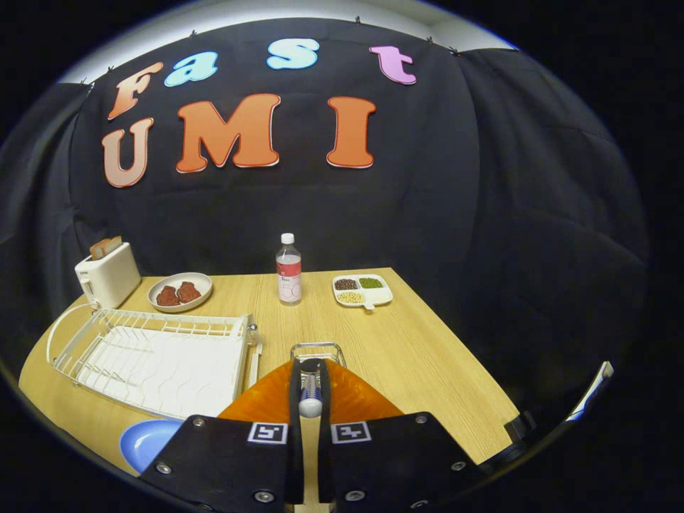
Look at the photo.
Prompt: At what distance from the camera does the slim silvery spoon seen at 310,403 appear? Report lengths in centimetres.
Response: approx. 8.6 cm

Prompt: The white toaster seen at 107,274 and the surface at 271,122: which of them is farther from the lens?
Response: the surface at 271,122

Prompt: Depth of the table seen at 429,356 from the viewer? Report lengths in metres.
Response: approx. 0.387 m

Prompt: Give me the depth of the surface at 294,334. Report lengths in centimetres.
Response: approx. 44.7 cm

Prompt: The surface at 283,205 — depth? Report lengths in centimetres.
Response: approx. 70.6 cm

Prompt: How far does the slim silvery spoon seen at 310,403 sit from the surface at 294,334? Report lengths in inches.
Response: approx. 15.1 in

